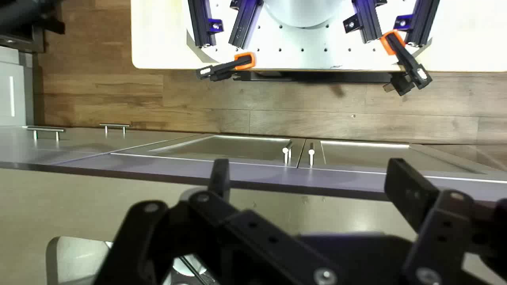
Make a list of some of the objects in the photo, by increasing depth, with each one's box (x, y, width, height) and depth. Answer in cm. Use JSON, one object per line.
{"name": "black aluminum profile", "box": [394, 0, 46, 47], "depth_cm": 41.2}
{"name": "black aluminum profile", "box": [343, 0, 44, 44], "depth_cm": 42.1}
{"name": "white table", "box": [131, 0, 376, 72], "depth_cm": 42.4}
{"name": "black aluminum profile", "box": [188, 0, 35, 48], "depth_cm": 45.2}
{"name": "black aluminum profile", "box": [229, 0, 33, 48], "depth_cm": 45.3}
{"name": "perforated metal plate", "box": [182, 0, 233, 70], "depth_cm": 45.7}
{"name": "metal sink", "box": [46, 236, 172, 49], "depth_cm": 48.7}
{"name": "gray cabinet", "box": [425, 144, 82, 27], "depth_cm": 112.3}
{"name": "gray cabinet", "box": [0, 61, 33, 65], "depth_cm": 132.1}

